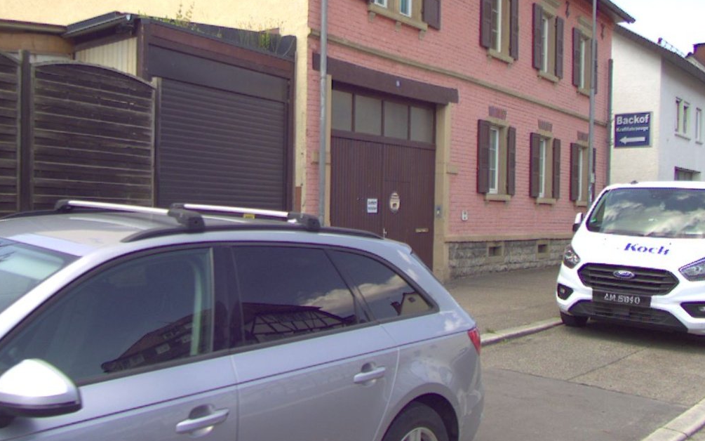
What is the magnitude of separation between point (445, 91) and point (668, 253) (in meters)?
6.64

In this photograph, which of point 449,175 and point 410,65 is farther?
point 449,175

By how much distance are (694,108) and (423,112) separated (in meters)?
20.5

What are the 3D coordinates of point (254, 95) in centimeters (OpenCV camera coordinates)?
(-145, -177, 1013)

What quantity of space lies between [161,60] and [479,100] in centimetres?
878

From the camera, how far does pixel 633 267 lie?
896 centimetres

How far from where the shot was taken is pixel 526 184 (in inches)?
705

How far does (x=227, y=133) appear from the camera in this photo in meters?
9.65

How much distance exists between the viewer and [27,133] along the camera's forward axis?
6707 millimetres

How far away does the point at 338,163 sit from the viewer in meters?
12.0

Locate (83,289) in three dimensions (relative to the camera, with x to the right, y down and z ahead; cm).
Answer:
(-133, 33, 329)

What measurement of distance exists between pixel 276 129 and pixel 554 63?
36.7 ft

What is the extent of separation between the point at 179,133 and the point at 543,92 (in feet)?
38.9

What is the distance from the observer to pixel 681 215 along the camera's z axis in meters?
10.6

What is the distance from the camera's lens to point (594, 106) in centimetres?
1976

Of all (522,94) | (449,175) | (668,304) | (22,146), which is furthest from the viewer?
(522,94)

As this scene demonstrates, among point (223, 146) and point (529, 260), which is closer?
point (223, 146)

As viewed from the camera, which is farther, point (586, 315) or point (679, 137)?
point (679, 137)

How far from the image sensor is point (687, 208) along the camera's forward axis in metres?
10.6

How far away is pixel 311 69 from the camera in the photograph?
10.9m

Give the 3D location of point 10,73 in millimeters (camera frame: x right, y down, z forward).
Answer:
(-3453, -1443, 6593)

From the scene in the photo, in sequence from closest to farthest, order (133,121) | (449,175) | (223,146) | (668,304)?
(133,121), (668,304), (223,146), (449,175)

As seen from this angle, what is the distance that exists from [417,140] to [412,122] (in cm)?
34
